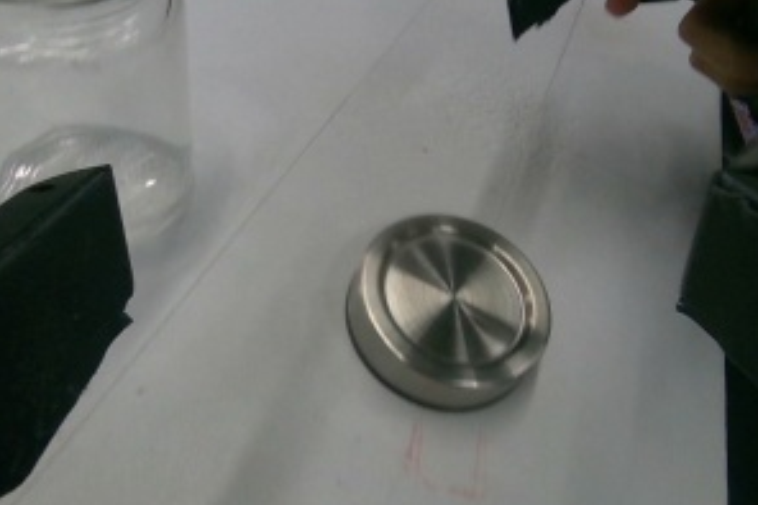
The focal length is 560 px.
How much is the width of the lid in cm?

Approximately 6.8 centimetres.

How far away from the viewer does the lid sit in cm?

The depth is 19.3 centimetres.

